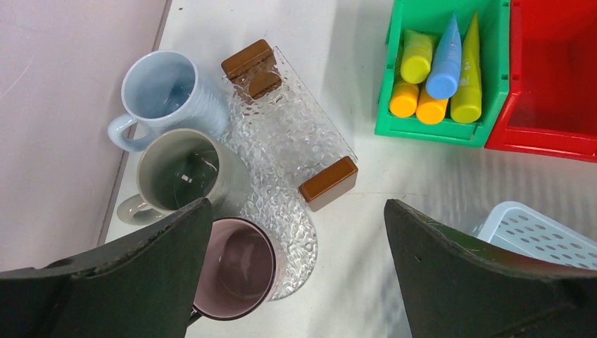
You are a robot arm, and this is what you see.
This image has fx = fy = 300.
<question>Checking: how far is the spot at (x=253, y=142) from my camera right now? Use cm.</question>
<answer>about 39.5 centimeters</answer>
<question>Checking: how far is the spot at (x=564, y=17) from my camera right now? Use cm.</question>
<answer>about 35.3 centimeters</answer>
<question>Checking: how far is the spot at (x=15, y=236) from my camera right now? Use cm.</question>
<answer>about 32.4 centimeters</answer>
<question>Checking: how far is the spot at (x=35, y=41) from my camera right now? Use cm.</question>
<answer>about 32.5 centimeters</answer>
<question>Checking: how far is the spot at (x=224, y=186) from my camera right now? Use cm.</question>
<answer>about 30.6 centimeters</answer>
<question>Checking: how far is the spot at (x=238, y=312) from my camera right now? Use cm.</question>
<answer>about 26.9 centimeters</answer>
